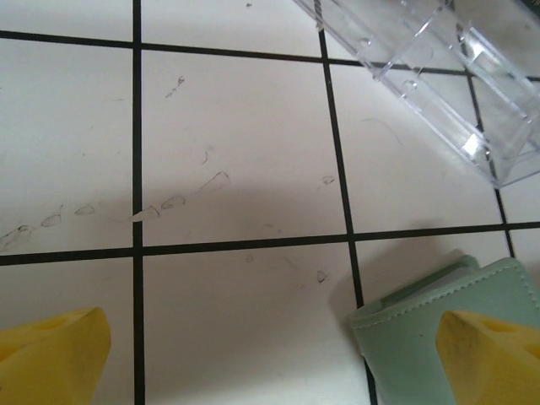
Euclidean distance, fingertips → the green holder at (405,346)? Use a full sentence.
The Euclidean distance from the gripper fingertips to the green holder at (405,346) is 7.0 cm.

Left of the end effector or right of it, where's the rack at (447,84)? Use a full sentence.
Relative to the end effector, the rack at (447,84) falls on the right.

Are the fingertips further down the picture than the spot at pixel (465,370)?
No.

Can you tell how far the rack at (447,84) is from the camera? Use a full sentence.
The z-distance from the camera to the rack at (447,84) is 20.6 cm.

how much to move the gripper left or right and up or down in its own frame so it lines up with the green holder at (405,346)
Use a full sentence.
Aligning the claw with the green holder at (405,346) in the gripper's own frame takes 5.4 cm to the right and 3.8 cm down.

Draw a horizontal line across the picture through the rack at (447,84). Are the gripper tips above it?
No.

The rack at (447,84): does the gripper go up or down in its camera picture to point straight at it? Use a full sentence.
In this camera frame, the fingers aim at the rack at (447,84) once they move up.

